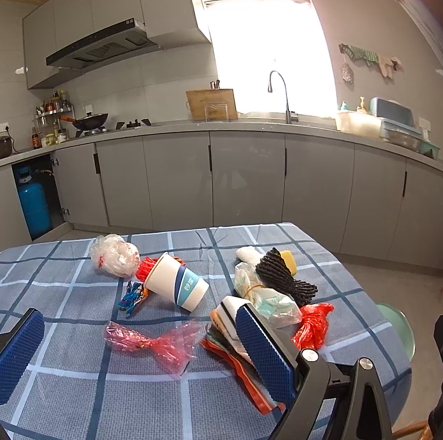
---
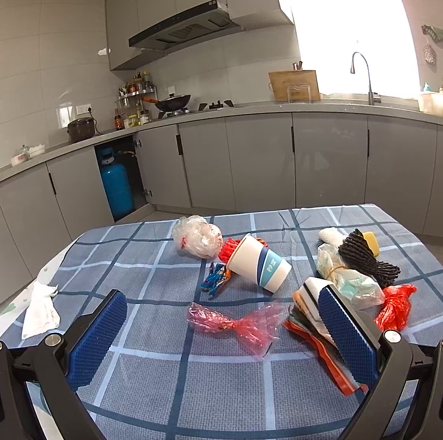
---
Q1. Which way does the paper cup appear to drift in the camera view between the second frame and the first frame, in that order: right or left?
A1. Left.

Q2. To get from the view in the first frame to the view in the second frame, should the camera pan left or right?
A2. Left.

